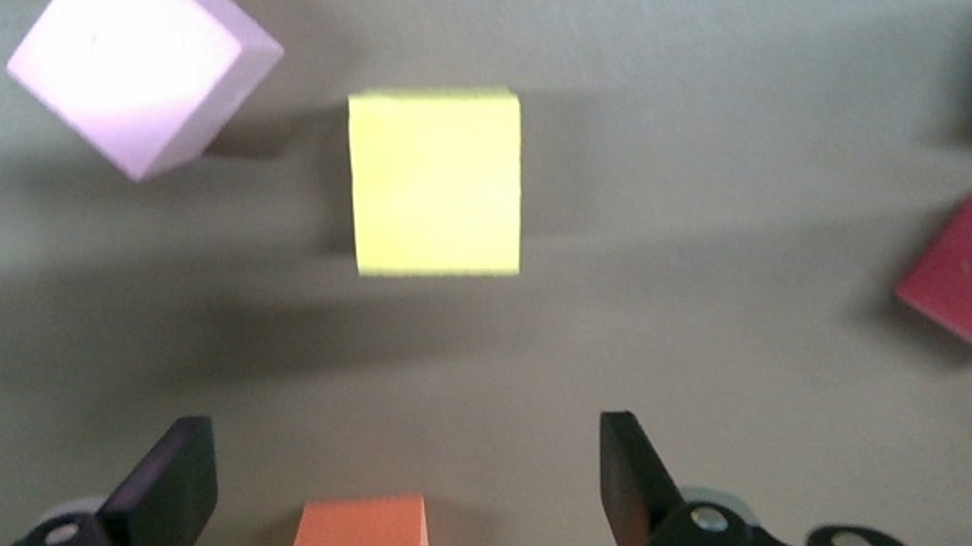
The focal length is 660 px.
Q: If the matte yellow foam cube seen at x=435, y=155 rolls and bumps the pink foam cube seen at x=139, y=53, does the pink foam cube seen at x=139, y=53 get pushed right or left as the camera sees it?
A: left
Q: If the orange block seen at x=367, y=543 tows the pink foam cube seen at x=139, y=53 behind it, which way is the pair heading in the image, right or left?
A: right
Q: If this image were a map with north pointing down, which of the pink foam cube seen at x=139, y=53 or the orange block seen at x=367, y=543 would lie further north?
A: the orange block
